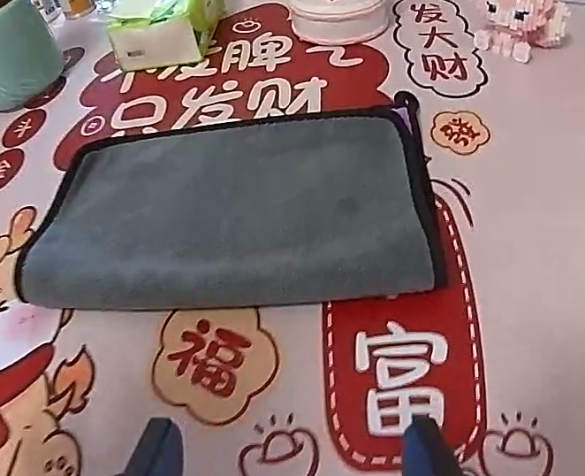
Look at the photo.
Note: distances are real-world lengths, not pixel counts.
need distance pixel (379, 426) to pixel (490, 260) Answer: ~13.7 centimetres
need distance pixel (88, 19) to pixel (342, 95) Answer: ~44.7 centimetres
need distance pixel (365, 404) to pixel (103, 363) Answer: ~17.2 centimetres
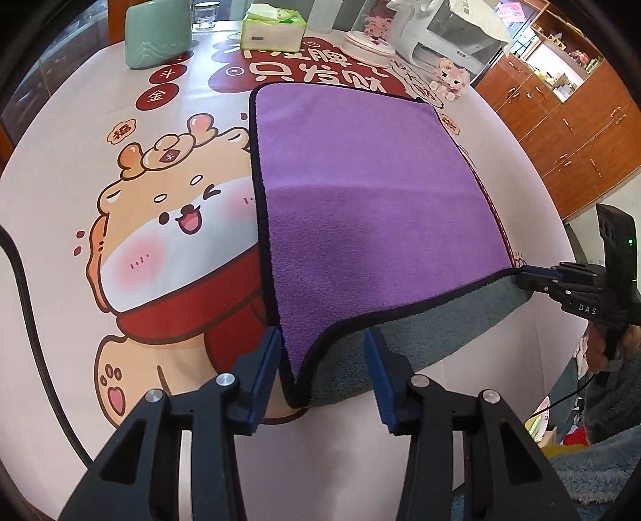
need distance pixel (454, 350) to pixel (438, 371) Answer: ~2.2 centimetres
need distance pixel (492, 317) to pixel (491, 370) Answer: ~5.8 centimetres
need distance pixel (143, 101) to pixel (144, 322) Answer: ~25.5 centimetres
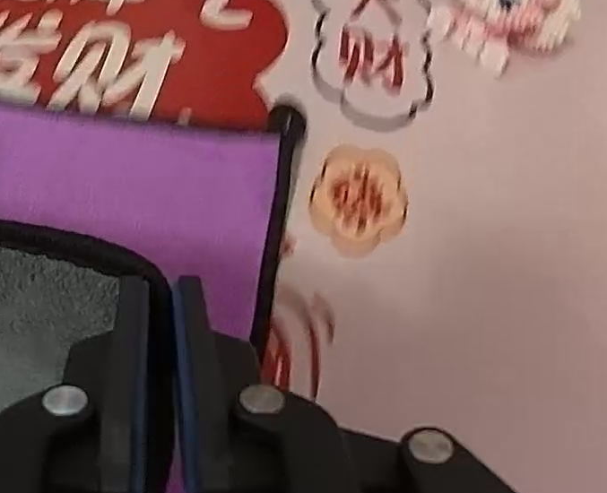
need distance pixel (594, 309) to pixel (447, 317) Answer: ~9.2 centimetres
need distance pixel (518, 18) to pixel (573, 422) Answer: ~23.0 centimetres
need distance pixel (436, 220) to pixel (367, 454) Answer: ~21.1 centimetres
